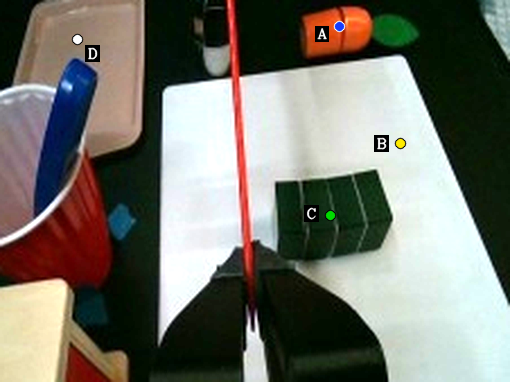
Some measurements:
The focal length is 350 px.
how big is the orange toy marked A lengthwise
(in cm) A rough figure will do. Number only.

8

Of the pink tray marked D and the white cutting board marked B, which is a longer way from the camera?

pink tray

